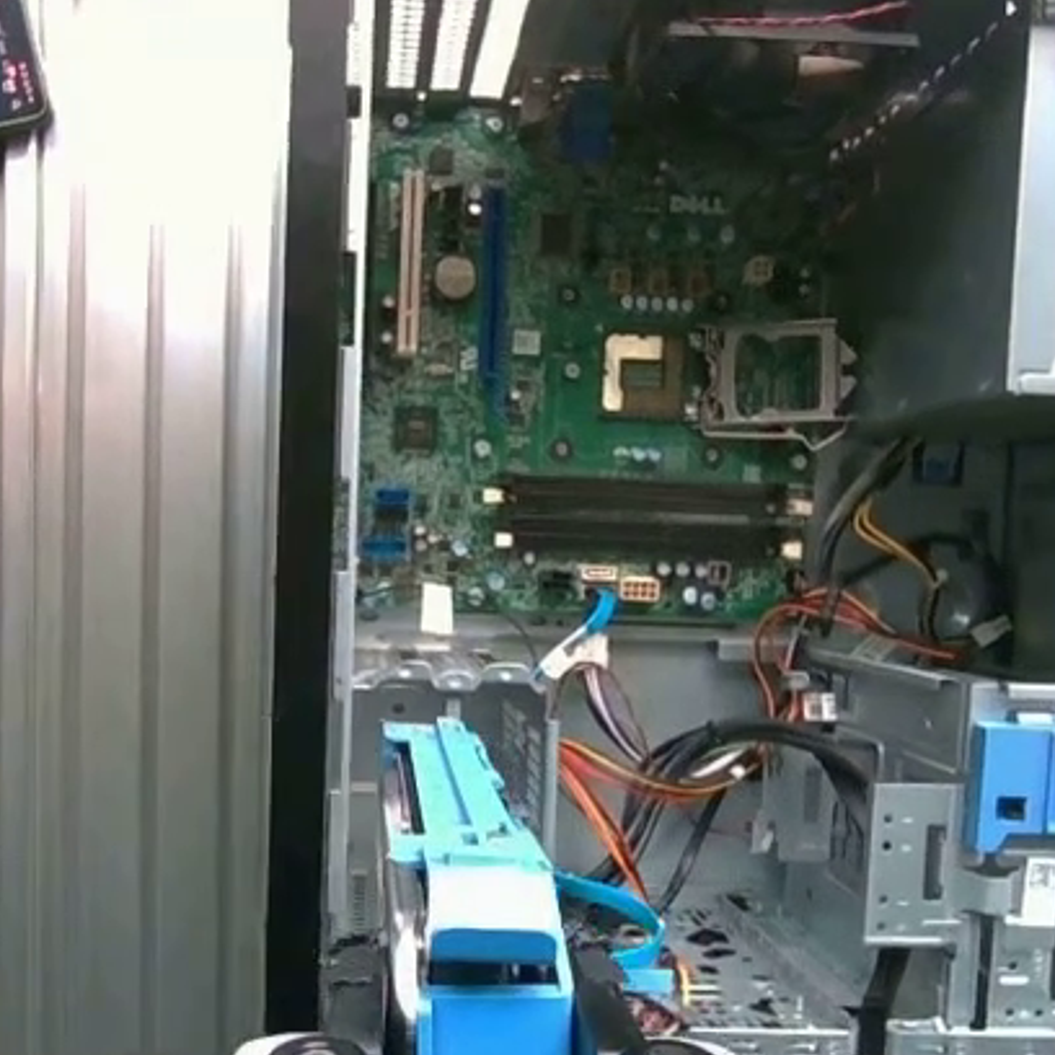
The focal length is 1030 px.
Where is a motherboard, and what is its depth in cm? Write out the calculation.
Pixel: (606, 389)
Opposite edges: (596, 588), (616, 128)
Span in pixels = sqrt((616 - 596)^2 + (588 - 128)^2) = 460 px
True span ≈ 22.2 cm
Depth = focal length * true span / span in pixels = 1030 * 22.2 / 460 = 49.7 cm
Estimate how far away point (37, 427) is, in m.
0.51
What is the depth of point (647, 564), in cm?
50.2
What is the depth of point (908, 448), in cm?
49.2
